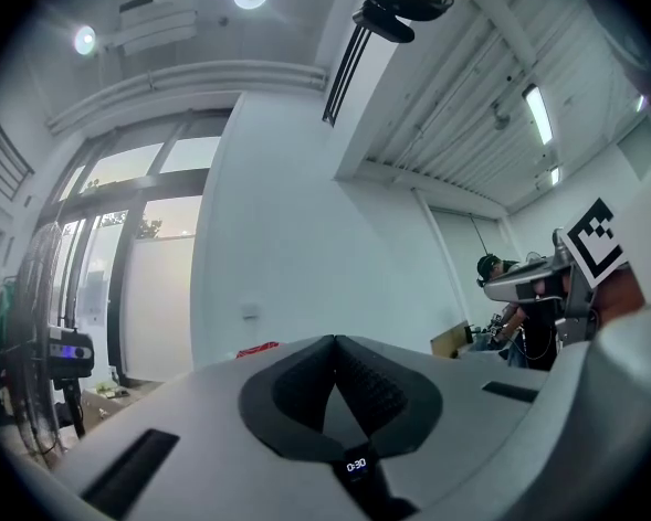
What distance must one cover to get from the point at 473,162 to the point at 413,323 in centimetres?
263.4

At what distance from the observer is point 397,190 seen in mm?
1878

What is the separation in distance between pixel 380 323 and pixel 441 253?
121.8 cm

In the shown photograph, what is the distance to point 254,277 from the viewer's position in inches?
42.78

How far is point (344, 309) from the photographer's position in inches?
46.65

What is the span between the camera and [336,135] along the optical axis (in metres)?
1.432

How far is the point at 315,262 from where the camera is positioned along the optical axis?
1248mm

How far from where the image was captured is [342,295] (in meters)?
1.217

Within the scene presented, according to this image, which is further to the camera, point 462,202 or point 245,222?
point 462,202

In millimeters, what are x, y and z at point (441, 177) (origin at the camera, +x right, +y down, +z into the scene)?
(1817, -1311, 2126)

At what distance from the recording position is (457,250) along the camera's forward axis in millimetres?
2140

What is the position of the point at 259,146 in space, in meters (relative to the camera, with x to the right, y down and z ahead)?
(-0.717, -1.217, 1.513)

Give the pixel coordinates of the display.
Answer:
(355,465)

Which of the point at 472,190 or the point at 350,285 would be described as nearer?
the point at 350,285

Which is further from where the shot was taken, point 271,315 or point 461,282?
point 461,282

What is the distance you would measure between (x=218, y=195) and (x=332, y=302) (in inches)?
49.34

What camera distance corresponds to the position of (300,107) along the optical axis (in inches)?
80.29

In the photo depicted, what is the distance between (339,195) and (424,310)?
4.475 ft
